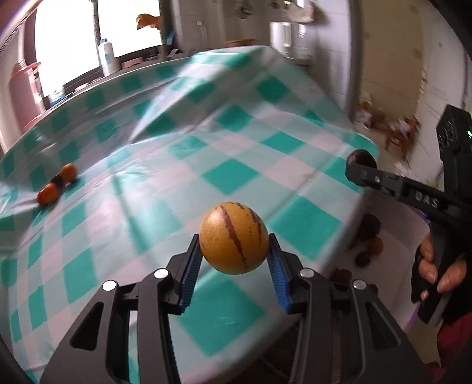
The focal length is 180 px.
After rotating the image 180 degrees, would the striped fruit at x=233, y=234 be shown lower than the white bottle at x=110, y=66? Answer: No.
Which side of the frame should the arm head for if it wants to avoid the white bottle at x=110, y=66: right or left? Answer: Right.
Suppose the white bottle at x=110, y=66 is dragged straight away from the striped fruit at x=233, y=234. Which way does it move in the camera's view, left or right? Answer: Left.
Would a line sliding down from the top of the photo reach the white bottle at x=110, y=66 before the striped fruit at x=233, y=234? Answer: Yes.
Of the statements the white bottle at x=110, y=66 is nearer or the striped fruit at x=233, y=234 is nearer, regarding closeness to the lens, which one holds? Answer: The striped fruit is nearer.
